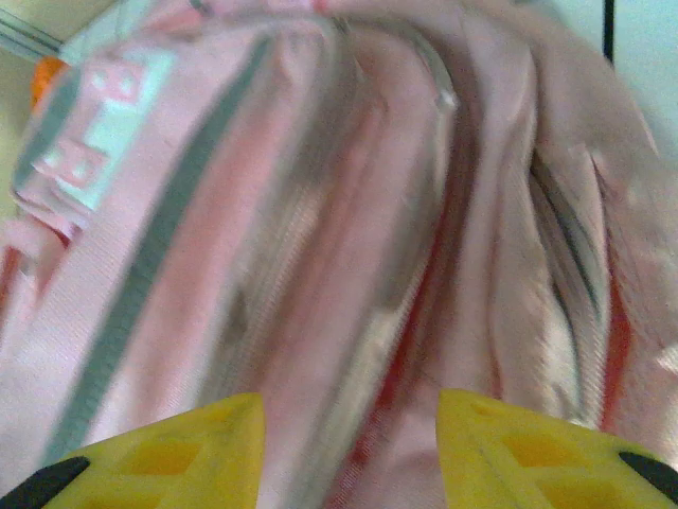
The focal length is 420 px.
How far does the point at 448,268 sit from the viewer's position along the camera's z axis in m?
0.146

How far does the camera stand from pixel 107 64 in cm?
25.6

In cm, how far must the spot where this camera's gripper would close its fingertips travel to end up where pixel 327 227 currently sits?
7.2

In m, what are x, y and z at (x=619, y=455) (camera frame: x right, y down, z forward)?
(0.042, 0.029, 0.062)

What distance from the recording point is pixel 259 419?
9.0 centimetres

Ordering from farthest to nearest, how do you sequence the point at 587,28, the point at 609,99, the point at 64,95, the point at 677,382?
the point at 64,95, the point at 587,28, the point at 609,99, the point at 677,382

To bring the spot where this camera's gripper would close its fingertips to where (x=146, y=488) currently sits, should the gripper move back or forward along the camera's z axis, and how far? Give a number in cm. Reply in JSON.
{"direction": "back", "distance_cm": 3.4}

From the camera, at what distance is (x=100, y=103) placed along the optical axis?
0.836ft

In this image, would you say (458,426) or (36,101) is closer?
(458,426)

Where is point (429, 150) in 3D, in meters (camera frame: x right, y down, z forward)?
(0.031, -0.037, 0.144)

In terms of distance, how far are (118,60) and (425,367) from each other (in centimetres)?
25.1

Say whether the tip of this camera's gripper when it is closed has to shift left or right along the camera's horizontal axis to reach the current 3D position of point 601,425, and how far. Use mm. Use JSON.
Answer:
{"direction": "right", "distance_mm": 76}

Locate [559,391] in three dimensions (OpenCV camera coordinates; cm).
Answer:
(6.4, 3.8, 12.0)

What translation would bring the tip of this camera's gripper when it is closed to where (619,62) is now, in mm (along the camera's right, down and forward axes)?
(109, -112, 71)

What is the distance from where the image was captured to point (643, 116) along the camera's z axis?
156 millimetres

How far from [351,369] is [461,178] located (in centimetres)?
7.8

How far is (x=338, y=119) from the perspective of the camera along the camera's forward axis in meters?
0.151

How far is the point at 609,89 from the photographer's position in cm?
15.0

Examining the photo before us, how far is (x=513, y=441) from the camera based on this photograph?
0.070m

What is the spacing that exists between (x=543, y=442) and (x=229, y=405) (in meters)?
0.058

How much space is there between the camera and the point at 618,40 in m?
0.166

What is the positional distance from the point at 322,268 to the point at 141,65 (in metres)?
0.179

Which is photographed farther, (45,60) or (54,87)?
(45,60)

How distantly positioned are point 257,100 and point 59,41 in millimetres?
728

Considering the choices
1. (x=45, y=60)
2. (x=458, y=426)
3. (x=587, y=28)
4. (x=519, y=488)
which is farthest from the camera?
(x=45, y=60)

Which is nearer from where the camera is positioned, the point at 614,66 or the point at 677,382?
the point at 677,382

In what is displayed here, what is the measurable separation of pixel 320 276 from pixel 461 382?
58mm
